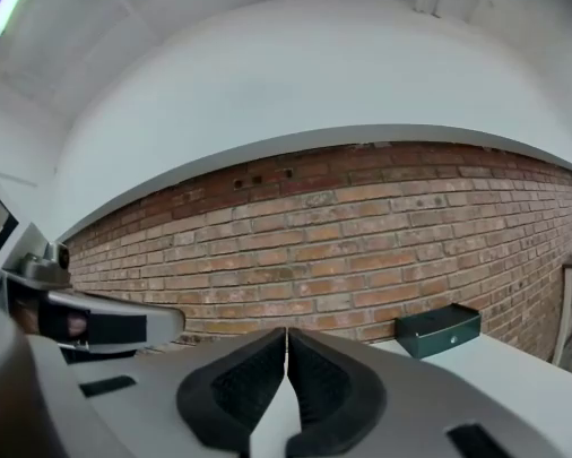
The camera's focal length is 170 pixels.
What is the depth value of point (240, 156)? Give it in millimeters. I'd estimate 566 millimeters.
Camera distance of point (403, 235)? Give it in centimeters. Somewhere near 51.5 centimeters.
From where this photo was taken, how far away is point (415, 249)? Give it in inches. 19.7 inches.
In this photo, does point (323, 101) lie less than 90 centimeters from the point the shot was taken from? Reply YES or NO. YES.
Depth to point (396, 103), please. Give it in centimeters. Looks like 45.5 centimeters.
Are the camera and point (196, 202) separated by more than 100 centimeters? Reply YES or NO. NO.
